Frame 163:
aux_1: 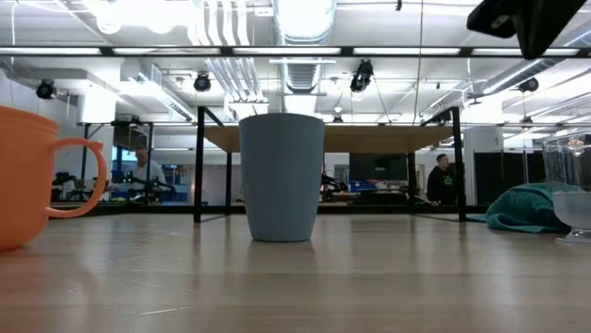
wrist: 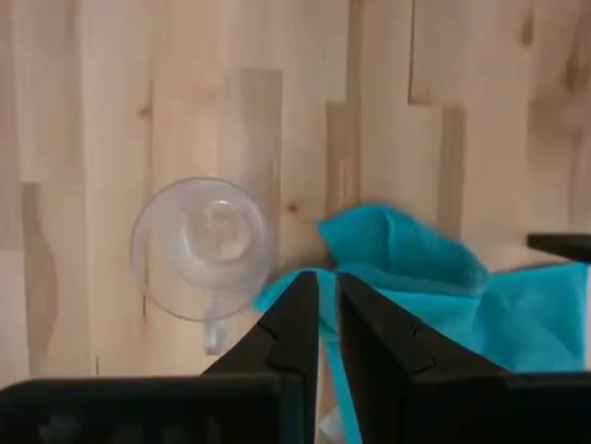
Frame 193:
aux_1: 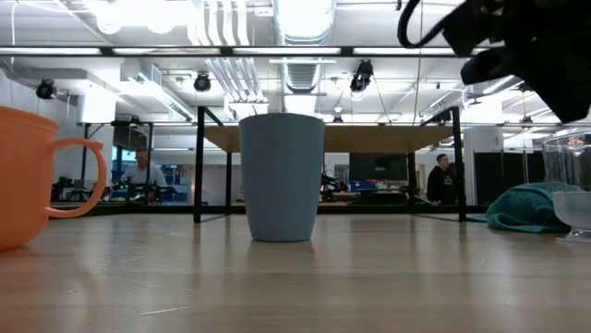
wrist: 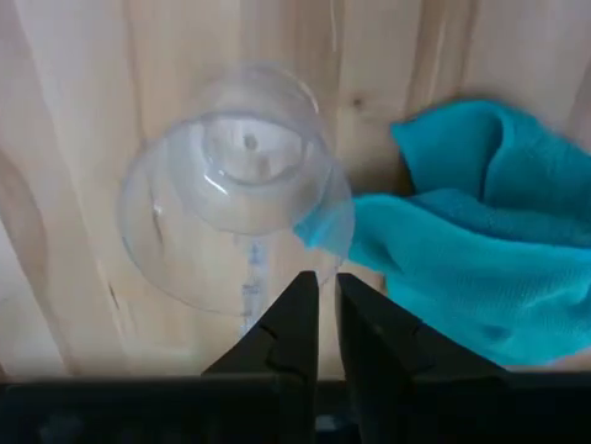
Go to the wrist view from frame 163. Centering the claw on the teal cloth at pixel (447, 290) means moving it 0.084 m right and 0.073 m down.
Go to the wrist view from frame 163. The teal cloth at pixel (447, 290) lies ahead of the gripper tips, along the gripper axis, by 0.125 m.
